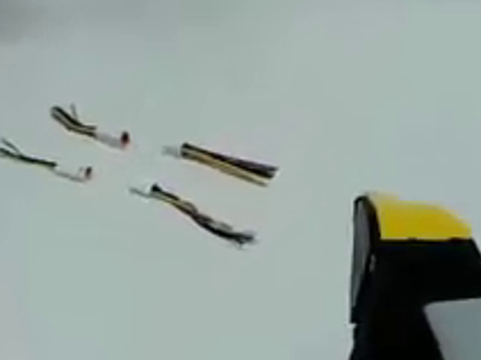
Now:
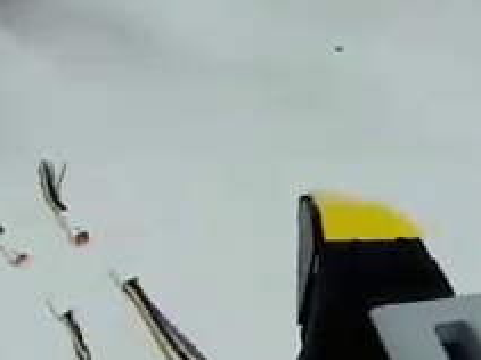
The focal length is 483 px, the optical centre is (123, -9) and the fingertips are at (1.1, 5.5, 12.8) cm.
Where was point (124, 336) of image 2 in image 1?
[204, 181]
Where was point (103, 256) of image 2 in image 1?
[150, 143]
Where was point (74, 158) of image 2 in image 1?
[76, 95]
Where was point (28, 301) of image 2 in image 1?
[110, 199]
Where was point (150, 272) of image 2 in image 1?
[192, 136]
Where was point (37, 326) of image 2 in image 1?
[131, 210]
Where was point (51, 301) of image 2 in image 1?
[134, 187]
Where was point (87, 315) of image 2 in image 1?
[170, 182]
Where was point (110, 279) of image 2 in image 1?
[167, 154]
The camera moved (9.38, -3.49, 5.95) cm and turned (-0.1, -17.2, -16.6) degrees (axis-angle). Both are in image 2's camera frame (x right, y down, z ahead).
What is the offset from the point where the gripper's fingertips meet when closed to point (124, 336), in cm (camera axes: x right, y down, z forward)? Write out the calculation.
Same point in image 1: (204, 181)
Lens distortion: significant, but it mostly cancels in the depth
Without the rotation = (204, 181) rotated by (0.1, 17.2, 16.6) degrees = (298, 234)
Parallax in x = 298 - 124 = 174 px
Pixels from centre = 298 - 123 = 175 px
Depth = (focal length · move right - pixels from centre · move ahead) / parallax = (483 · 9.38 - 175 · 5.95) / 174 = (4530.54 - 1041.25) / 174 = 3489.29 / 174 = 20.1 cm
Right of the camera ≈ 0.0 cm
Down from the camera ≈ 17.7 cm
Offset = (right, down, depth) - fingertips = (0.0, 17.7, 20.1) - (1.1, 5.5, 12.8) = (-1.1, 12.2, 7.3) cm
Would closing now pinch that exact spot? no
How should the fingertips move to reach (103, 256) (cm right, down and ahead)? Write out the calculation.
Same point in image 1: (150, 143)
Lens distortion: significant, but it mostly cancels in the depth
Without the rotation = (150, 143) rotated by (0.1, 17.2, 16.6) degrees = (252, 173)
Parallax in x = 252 - 103 = 149 px
Pixels from centre = 252 - 123 = 129 px
Depth = (focal length · move right - pixels from centre · move ahead) / parallax = (483 · 9.38 - 129 · 5.95) / 149 = (4530.54 - 767.55) / 149 = 3762.99 / 149 = 25.3 cm
Right of the camera ≈ -1.2 cm
Down from the camera ≈ 15.6 cm
Offset = (right, down, depth) - fingertips = (-1.2, 15.6, 25.3) - (1.1, 5.5, 12.8) = (-2.3, 10.1, 12.5) cm
Would closing now pinch that exact spot? no
